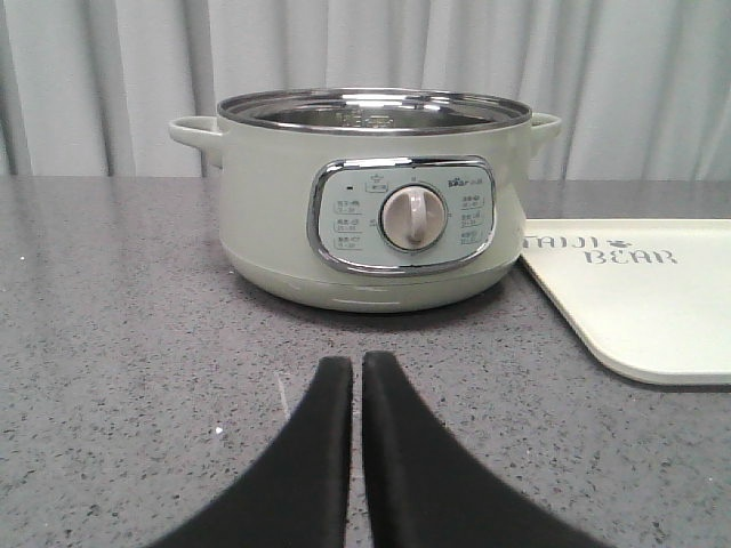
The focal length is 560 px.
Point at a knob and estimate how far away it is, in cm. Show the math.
Position in the image: (412, 214)
Edges: (382, 217), (446, 217)
Apparent span = 446 - 382 = 64 px
Real span: about 4.0 cm
Depth = focal length * real span / apparent span = 560 * 4.0 / 64 = 35.0 cm
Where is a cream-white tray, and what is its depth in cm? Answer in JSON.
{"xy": [641, 285], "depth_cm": 44.4}
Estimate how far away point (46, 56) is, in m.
0.713
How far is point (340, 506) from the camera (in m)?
0.068
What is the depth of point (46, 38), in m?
0.705
